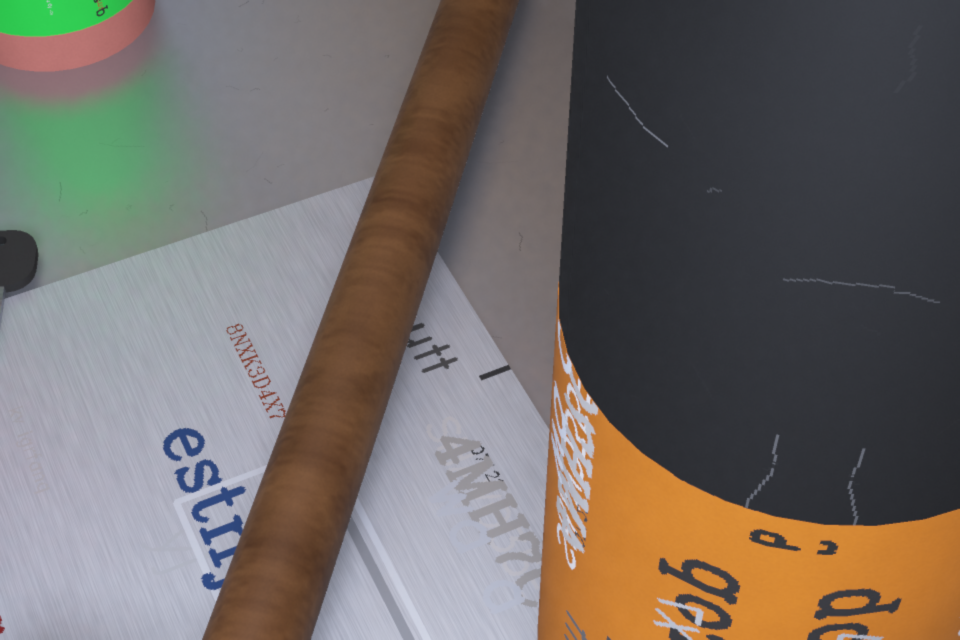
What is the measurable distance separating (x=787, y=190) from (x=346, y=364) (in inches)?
9.72

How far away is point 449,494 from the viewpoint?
1.453ft

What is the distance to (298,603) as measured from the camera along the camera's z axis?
397mm

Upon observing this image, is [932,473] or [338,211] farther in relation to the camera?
[338,211]

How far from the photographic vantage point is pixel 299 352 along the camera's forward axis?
47.4cm

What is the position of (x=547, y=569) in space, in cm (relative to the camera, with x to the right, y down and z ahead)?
(1.3, 5.0, 33.3)

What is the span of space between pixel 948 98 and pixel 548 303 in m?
0.299

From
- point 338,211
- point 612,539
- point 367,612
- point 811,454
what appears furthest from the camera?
point 338,211

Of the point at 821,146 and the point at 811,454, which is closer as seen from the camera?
the point at 821,146

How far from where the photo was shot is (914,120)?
7.59 inches

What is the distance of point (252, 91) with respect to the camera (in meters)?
0.546

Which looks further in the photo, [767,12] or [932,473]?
[932,473]

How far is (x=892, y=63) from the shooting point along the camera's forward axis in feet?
0.626

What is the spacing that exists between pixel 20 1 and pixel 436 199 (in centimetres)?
15.5

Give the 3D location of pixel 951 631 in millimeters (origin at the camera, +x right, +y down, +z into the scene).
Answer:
(83, 55, 295)

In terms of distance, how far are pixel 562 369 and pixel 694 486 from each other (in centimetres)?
3.5

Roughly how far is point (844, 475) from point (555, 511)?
0.260 feet

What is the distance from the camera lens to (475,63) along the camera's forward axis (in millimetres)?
519

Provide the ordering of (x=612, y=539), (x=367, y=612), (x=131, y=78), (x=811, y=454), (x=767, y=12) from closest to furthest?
(x=767, y=12) < (x=811, y=454) < (x=612, y=539) < (x=367, y=612) < (x=131, y=78)

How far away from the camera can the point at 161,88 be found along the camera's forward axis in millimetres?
546

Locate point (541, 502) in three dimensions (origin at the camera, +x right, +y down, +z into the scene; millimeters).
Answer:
(16, 48, 441)

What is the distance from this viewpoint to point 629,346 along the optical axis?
248mm
